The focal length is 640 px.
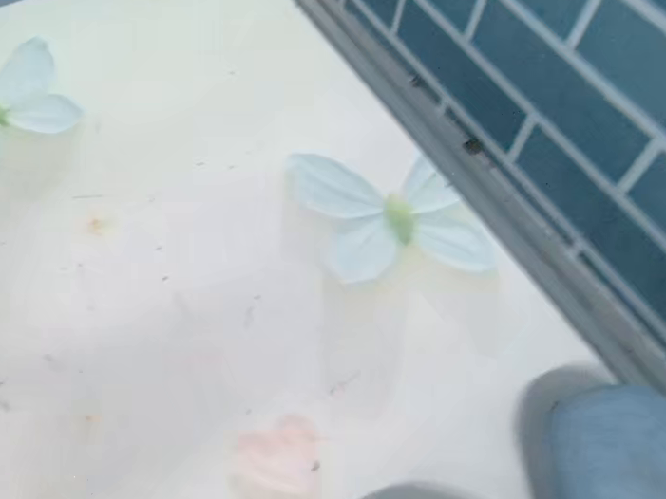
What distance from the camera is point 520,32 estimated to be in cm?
40.6

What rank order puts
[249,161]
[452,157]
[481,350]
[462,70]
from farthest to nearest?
[462,70] → [452,157] → [249,161] → [481,350]

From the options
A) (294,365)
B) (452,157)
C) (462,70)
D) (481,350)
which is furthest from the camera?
(462,70)

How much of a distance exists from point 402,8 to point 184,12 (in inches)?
6.01

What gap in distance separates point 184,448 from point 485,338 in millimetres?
154

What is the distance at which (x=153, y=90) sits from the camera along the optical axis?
390 millimetres

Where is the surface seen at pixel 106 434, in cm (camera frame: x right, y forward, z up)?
(-10.0, 26.9, -7.7)

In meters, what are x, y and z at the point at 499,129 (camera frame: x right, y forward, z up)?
(0.097, 0.442, 0.069)

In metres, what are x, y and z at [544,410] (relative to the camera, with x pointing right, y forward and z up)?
(0.091, 0.324, -0.069)

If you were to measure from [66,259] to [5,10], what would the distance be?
0.673ft

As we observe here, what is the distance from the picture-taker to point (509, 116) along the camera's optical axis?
43.2 cm

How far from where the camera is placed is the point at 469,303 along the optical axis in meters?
0.347

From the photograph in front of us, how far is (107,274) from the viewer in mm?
313

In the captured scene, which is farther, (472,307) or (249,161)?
(249,161)

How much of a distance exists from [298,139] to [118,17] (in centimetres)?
15.5

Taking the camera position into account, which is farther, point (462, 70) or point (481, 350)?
point (462, 70)

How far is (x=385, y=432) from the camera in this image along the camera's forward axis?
299 mm

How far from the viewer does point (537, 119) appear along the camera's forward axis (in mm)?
416

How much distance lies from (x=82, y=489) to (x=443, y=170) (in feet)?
0.862

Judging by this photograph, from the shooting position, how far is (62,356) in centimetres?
28.4

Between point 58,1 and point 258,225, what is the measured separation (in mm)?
224

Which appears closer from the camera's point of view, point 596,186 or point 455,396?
point 455,396

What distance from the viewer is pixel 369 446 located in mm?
293
